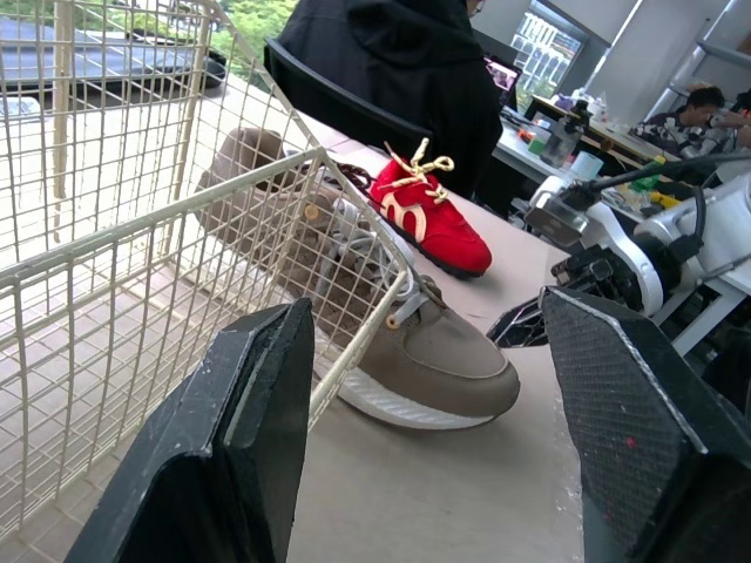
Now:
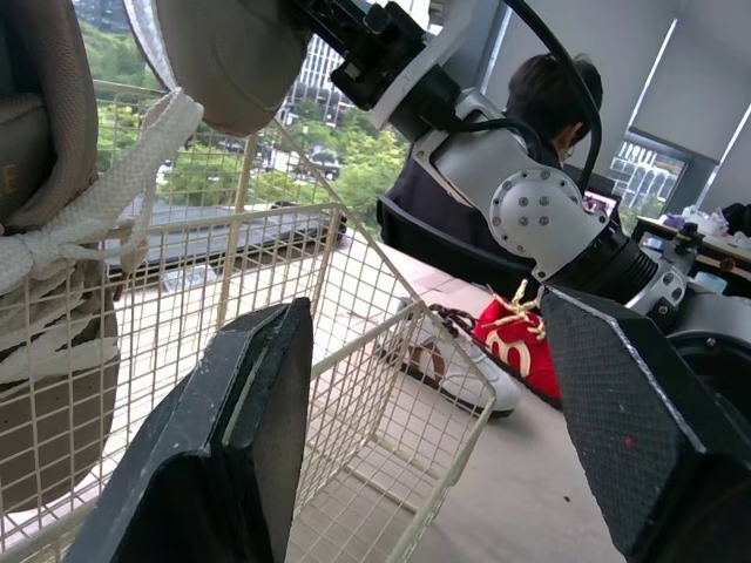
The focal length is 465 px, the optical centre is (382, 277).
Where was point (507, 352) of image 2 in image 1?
[403, 216]
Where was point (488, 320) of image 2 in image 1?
[385, 182]
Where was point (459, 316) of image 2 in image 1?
[353, 173]
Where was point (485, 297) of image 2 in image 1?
[383, 159]
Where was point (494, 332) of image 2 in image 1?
[391, 194]
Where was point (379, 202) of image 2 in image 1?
[267, 47]
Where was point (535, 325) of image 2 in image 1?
[433, 188]
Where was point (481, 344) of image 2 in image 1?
[376, 205]
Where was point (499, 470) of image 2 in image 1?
hidden
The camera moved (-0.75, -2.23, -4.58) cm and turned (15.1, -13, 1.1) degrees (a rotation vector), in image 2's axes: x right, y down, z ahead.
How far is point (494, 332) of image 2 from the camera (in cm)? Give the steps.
Same point in image 1: (391, 194)
Lens distortion: small
Corrected for the turn = (391, 194) rotated by (-15.1, 13, -1.1) degrees = (498, 316)
Parallax in y = 316 - 332 = -16 px
Pixels from centre = 316 - 277 = 39 px
Depth = (focal length × move down - pixels from centre × move ahead) / parallax = (465 × (-2.23) - 39 × (-4.58)) / (-16) = (-1036.95 - (-178.62)) / (-16) = -858.33 / (-16) = 53.6 cm
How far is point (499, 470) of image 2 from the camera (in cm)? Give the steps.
Same point in image 1: hidden, so can't triangulate
Depth ≈ 38.1 cm
